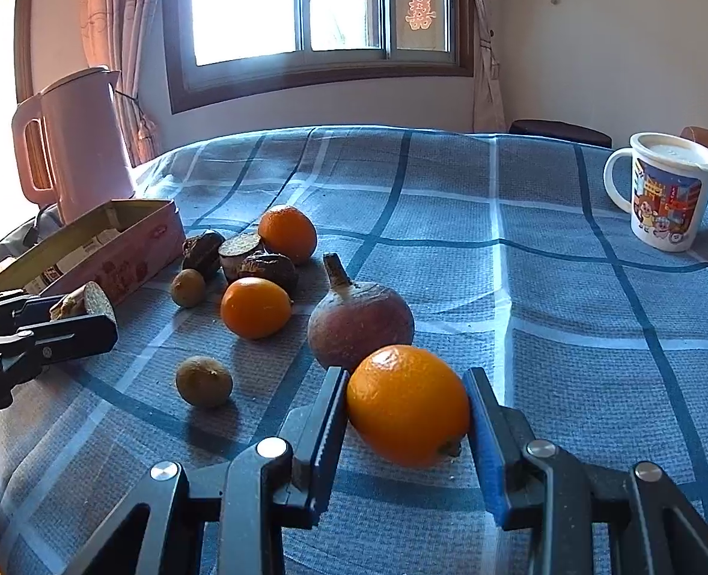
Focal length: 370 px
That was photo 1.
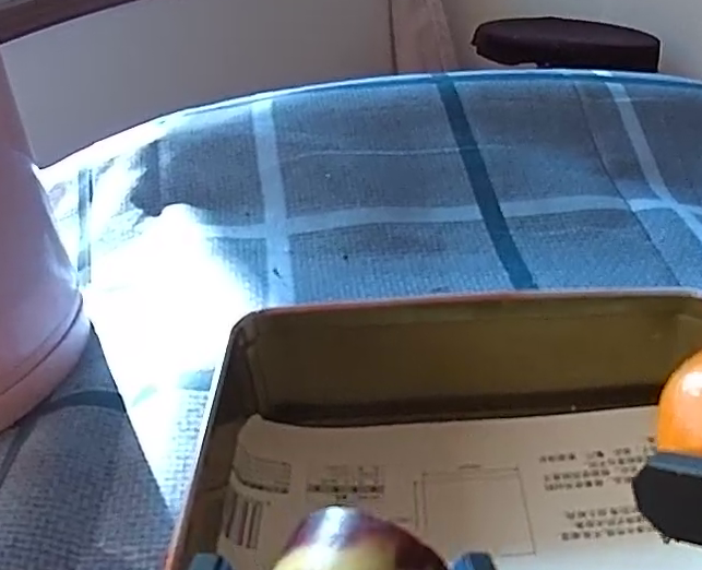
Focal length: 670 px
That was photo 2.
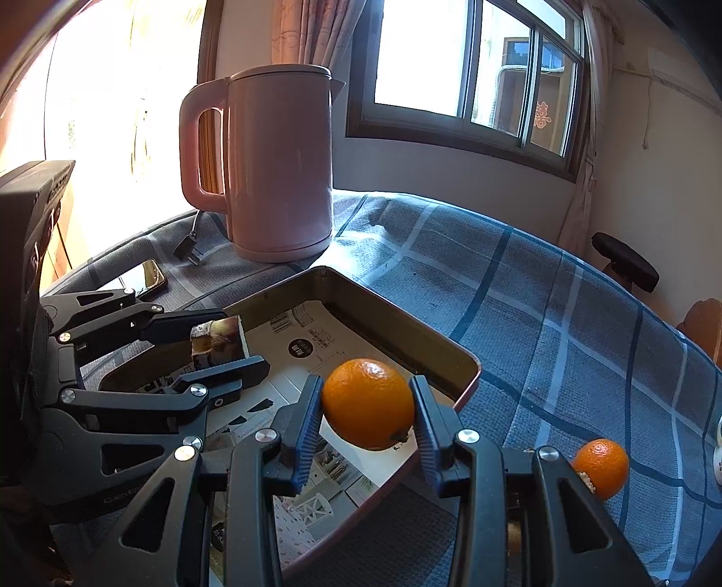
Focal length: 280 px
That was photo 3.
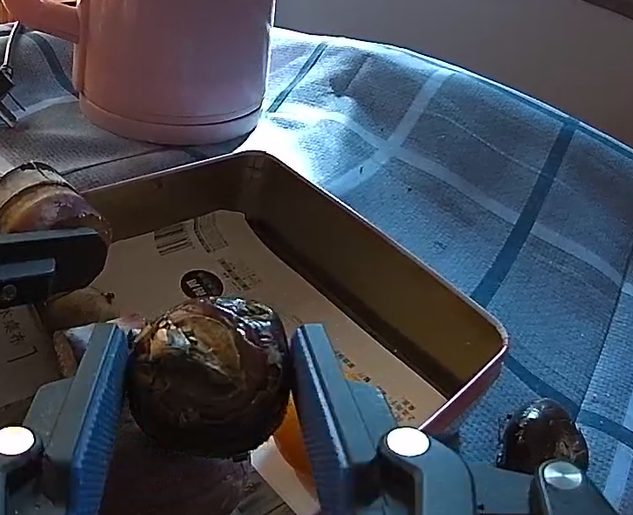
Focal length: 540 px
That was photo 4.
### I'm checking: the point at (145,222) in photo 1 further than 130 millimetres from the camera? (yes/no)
yes

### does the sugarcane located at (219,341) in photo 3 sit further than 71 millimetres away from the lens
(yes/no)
yes

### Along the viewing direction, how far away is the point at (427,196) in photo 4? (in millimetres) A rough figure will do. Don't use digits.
three hundred thirty millimetres

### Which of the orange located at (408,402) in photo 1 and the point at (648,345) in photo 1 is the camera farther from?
the point at (648,345) in photo 1

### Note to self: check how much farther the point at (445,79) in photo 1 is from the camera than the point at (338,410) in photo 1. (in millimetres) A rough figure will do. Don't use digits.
one thousand seven hundred eighty-nine millimetres

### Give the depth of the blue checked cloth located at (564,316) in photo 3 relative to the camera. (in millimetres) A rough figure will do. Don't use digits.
two hundred forty-six millimetres

